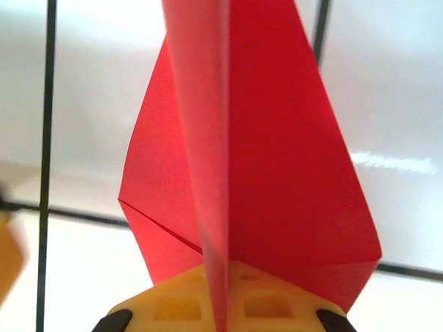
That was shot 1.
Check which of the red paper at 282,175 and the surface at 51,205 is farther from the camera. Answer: The surface at 51,205
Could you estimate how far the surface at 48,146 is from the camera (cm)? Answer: ~11.7 cm
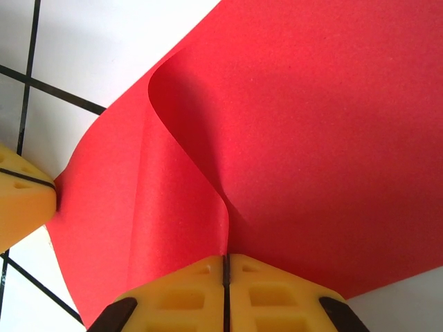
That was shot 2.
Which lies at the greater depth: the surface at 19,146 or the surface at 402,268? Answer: The surface at 19,146
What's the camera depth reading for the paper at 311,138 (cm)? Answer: ~7.8 cm
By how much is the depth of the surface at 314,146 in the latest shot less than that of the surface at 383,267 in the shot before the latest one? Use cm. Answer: 3.1 cm
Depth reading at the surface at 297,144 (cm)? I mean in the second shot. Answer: ~8.0 cm
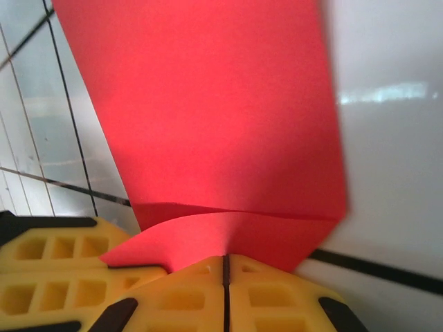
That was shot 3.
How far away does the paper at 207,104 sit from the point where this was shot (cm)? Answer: ~8.0 cm
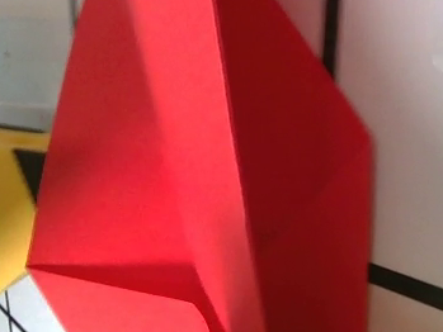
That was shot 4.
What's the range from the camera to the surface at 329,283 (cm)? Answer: ~8.7 cm
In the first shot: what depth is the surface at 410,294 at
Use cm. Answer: ~10.9 cm
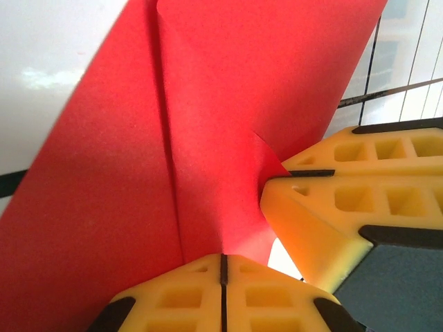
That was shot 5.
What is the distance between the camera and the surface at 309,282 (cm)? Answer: ~8.5 cm
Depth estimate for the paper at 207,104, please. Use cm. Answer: ~7.1 cm
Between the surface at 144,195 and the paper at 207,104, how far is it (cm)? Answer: ~2.8 cm
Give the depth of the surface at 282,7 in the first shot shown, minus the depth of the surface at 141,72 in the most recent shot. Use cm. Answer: 3.8 cm
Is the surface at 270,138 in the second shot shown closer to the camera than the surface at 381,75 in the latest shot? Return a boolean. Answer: True
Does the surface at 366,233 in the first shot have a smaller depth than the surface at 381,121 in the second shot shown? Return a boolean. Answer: False
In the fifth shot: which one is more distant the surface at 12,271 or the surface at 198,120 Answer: The surface at 198,120
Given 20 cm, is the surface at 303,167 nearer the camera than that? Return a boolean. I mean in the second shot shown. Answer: True
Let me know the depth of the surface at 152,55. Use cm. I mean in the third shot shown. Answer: ~9.0 cm
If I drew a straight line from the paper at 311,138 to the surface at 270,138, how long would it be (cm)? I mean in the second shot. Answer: ~1.2 cm
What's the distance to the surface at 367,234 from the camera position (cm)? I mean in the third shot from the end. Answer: ~6.1 cm
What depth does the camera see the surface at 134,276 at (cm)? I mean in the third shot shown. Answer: ~10.9 cm
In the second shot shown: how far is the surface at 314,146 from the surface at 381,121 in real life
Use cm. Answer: ~1.8 cm
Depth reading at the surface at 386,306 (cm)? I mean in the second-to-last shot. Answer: ~8.7 cm
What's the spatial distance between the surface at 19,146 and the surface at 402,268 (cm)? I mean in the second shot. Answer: ~16.8 cm
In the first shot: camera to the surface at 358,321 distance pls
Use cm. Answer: ~11.2 cm
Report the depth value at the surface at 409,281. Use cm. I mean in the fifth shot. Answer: ~6.8 cm
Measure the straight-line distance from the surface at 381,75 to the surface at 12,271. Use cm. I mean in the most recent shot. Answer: ~19.7 cm
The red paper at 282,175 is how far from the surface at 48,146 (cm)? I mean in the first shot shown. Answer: ~9.3 cm
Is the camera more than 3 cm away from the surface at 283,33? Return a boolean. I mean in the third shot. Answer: True
